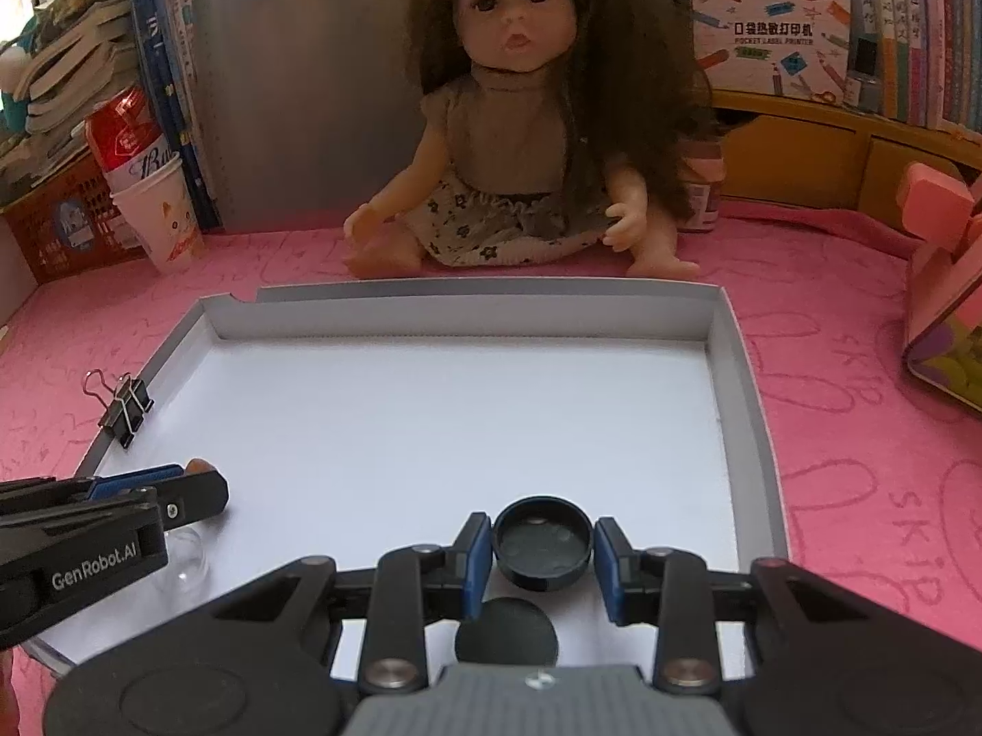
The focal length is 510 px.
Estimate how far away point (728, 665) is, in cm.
13.5
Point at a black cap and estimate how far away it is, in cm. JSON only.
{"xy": [543, 540], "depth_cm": 15.7}
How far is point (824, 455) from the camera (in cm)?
19.7
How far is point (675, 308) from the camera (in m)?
0.23
